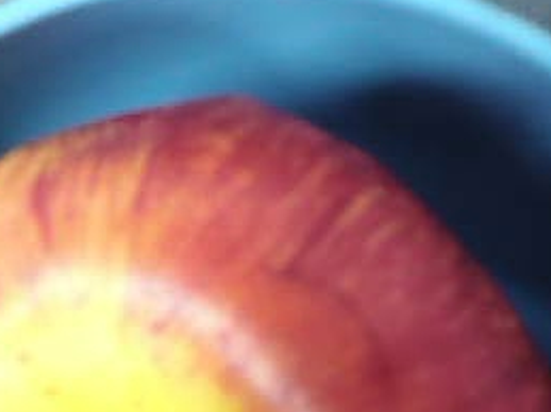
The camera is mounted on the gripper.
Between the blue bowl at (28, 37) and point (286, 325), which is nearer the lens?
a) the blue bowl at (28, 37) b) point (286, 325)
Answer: b) point (286, 325)
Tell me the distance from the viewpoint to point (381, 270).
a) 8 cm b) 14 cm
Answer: a) 8 cm
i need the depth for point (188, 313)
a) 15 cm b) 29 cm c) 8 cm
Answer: c) 8 cm
